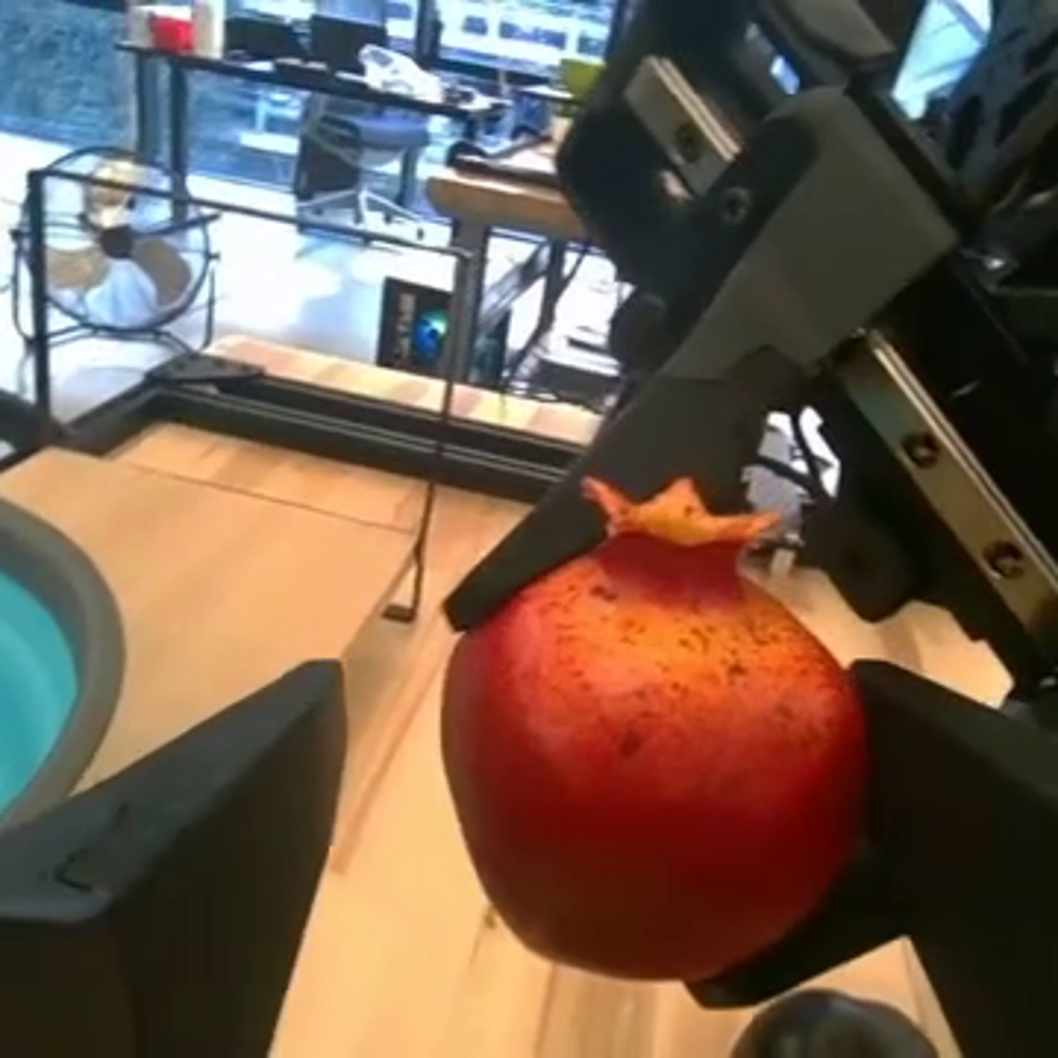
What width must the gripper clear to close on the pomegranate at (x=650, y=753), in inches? Maybe 1.6in.
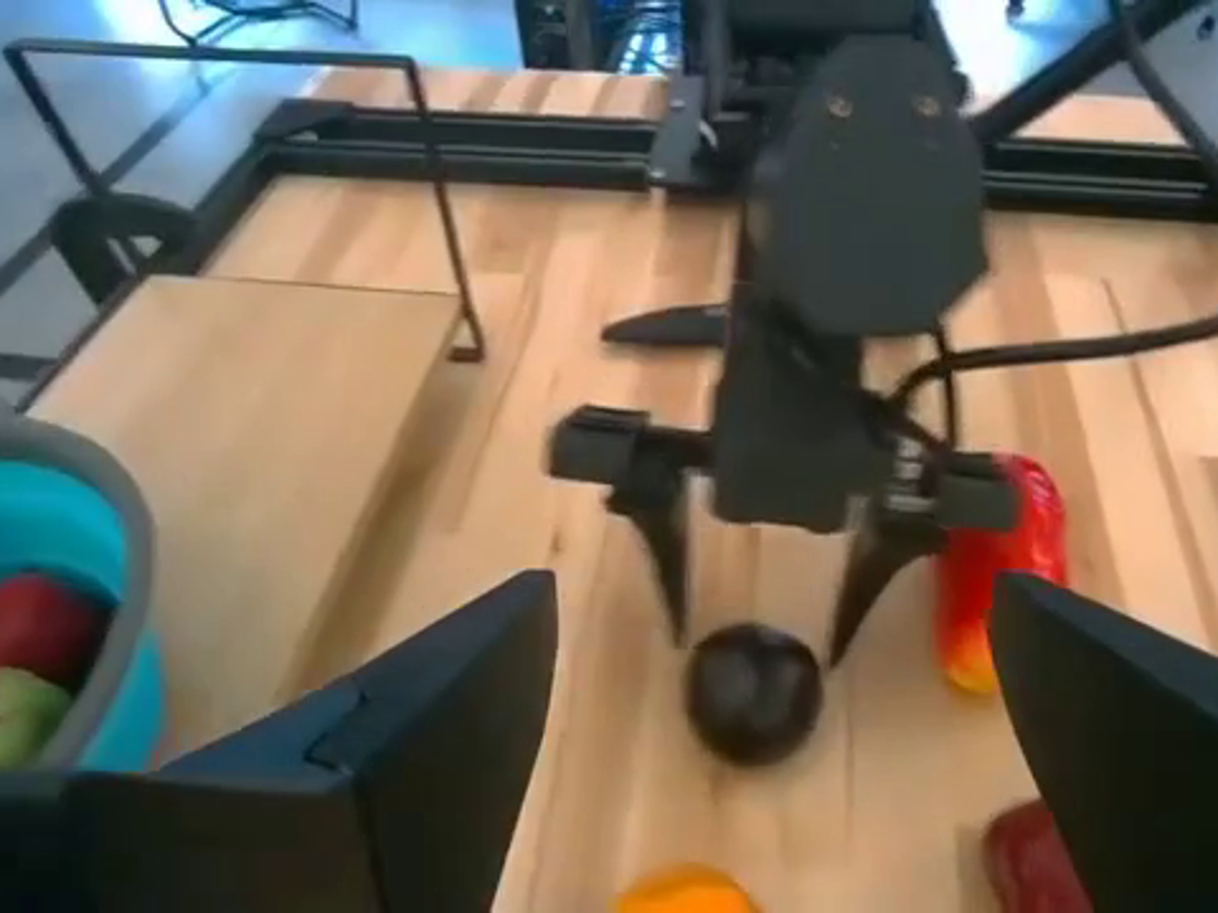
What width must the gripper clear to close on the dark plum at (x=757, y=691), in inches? Maybe 2.1in.
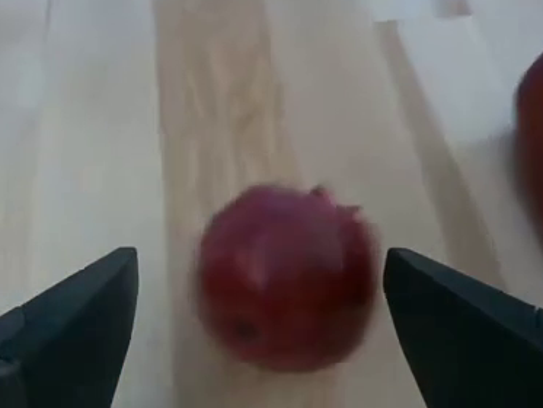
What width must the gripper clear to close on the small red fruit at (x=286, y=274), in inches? Maybe 1.6in.
